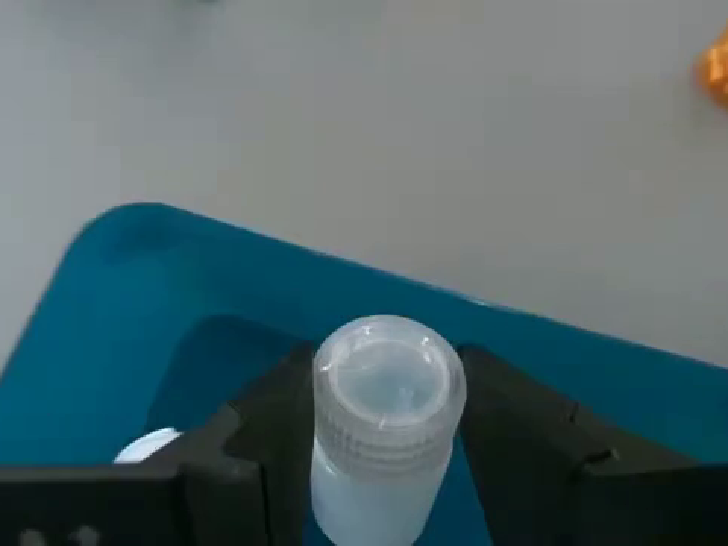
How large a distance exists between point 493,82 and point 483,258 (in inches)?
3.93

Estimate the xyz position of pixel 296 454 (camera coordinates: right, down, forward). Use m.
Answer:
(-0.011, 0.029, 0.077)

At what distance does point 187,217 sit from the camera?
5.37 inches

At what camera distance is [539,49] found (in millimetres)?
263

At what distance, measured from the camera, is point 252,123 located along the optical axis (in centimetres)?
22.8

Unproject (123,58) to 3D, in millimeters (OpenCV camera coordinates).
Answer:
(-119, -106, 238)

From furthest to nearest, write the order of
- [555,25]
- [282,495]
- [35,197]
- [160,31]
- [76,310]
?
[555,25] > [160,31] > [35,197] > [76,310] > [282,495]

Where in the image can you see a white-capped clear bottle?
(384,410)

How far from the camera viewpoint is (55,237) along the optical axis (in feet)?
0.648

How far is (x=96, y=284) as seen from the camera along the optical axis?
0.432 feet

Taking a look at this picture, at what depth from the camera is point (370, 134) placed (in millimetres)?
232

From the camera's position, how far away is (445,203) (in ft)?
0.721

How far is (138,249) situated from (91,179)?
94 mm

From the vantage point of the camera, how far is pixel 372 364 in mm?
99

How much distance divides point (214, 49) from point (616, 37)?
0.705 ft

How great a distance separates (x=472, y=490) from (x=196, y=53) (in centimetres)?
23.3

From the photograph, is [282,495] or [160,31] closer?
[282,495]

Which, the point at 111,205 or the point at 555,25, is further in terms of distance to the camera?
the point at 555,25
